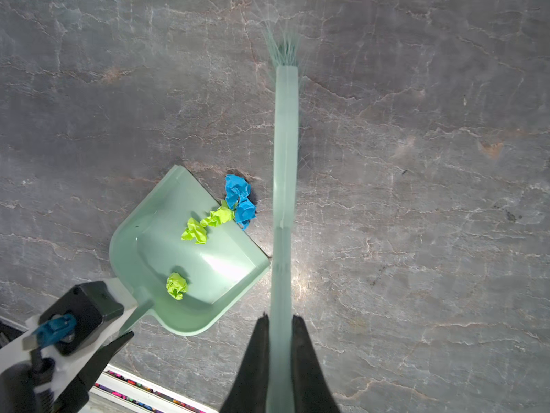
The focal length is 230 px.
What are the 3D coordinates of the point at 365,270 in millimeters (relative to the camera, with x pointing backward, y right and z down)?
(-252, 99, 64)

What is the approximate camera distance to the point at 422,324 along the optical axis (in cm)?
25.7

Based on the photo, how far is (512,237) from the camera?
8.87 inches

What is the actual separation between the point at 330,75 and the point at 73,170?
304 mm

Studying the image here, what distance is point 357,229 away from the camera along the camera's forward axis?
0.243 meters

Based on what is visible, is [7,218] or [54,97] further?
[7,218]

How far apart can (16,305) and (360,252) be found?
46.6cm

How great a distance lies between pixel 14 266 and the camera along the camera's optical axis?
31.7 centimetres

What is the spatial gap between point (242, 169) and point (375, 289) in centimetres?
18.9

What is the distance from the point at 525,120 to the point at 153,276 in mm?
412

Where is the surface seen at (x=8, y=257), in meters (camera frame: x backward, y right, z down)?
(-0.315, -0.354, 0.064)

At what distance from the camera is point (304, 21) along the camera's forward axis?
0.682 ft

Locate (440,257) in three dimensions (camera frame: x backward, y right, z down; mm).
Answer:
(-238, 172, 49)

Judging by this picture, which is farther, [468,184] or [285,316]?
[468,184]

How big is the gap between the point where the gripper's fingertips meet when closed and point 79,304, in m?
0.137

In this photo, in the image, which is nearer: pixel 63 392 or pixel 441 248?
pixel 63 392

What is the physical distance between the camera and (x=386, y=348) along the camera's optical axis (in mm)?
269

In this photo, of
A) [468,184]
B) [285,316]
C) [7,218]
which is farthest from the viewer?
[7,218]

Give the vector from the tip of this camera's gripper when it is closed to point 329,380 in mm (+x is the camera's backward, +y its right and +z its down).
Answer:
(-192, 67, 151)

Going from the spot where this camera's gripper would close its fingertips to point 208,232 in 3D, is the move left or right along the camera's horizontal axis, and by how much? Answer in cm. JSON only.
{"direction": "left", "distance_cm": 7.6}

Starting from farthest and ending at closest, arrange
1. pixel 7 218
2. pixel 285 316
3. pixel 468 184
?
pixel 7 218
pixel 468 184
pixel 285 316

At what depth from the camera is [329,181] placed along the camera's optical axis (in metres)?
0.236

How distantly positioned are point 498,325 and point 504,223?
10.7cm

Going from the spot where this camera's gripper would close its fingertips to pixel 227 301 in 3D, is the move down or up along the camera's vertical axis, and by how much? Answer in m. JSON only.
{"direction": "down", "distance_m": 0.057}

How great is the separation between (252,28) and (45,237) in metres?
0.343

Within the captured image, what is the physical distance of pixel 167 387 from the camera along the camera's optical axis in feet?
1.072

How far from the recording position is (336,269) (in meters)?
0.256
